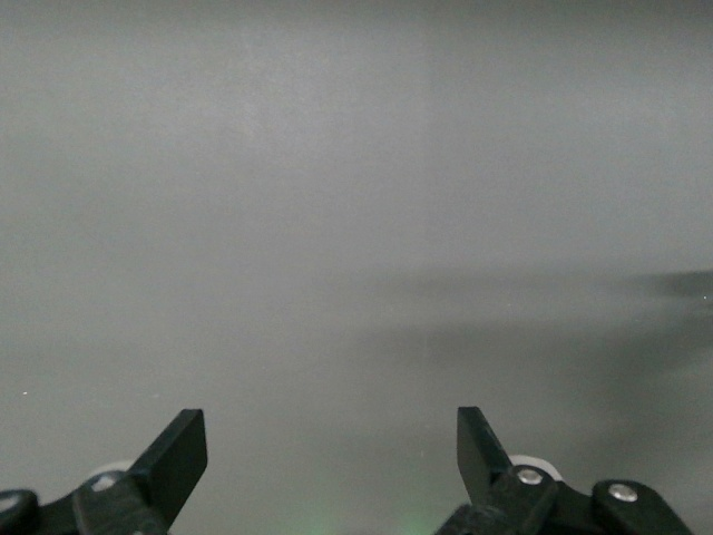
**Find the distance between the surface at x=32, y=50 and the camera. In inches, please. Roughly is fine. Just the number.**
20

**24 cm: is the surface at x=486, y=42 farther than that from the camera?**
Yes.

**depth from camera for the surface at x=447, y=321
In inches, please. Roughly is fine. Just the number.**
23

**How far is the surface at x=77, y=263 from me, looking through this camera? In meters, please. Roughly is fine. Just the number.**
0.57

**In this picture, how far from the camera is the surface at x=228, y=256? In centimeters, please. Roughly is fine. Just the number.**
56

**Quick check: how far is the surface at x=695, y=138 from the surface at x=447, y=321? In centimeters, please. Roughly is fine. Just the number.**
37

